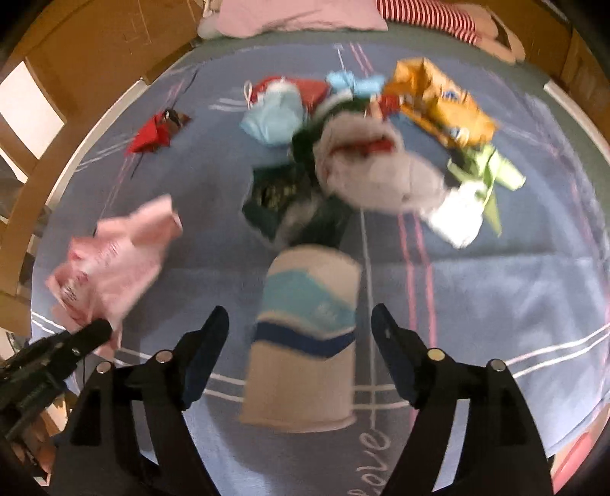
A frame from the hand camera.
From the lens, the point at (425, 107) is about 16.5 centimeters away.
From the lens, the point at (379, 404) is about 12.1 centimeters away.
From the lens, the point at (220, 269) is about 17.2 centimeters away.
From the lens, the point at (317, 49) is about 34.4 centimeters away.
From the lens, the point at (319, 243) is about 13.1 centimeters away.
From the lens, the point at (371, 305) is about 14.9 centimeters away.
